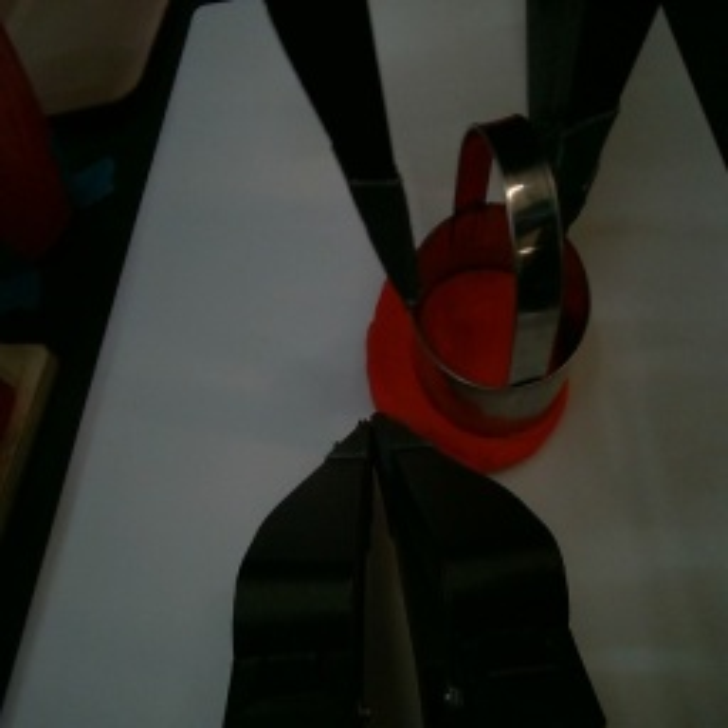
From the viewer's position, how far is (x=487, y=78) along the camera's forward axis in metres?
0.213

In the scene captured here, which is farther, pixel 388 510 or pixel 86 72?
pixel 86 72

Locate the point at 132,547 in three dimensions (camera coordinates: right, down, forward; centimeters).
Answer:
(-8.2, 4.8, 15.7)

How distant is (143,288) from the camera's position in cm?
19.8

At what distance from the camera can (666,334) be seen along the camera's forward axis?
0.511ft

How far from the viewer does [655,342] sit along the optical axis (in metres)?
0.155

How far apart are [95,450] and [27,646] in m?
0.053

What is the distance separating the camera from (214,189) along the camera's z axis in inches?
8.41

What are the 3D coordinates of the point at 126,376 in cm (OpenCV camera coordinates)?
(-9.8, 0.4, 18.3)

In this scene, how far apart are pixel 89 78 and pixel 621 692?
0.333 metres

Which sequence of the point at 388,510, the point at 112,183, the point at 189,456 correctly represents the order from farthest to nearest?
the point at 112,183
the point at 189,456
the point at 388,510

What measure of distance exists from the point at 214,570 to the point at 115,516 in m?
0.044

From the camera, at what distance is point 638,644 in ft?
0.408

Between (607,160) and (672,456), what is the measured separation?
0.098 meters

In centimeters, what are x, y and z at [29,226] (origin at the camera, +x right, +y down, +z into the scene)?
(-15.6, -4.9, 20.6)

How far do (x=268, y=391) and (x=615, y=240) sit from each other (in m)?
0.142

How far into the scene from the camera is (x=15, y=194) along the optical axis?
0.195 metres

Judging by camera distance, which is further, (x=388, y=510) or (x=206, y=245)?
(x=206, y=245)

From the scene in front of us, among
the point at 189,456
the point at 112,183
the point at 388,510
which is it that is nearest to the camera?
the point at 388,510

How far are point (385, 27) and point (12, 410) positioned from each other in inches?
8.73

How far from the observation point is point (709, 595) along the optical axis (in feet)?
0.413

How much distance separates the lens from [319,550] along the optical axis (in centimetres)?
7.7
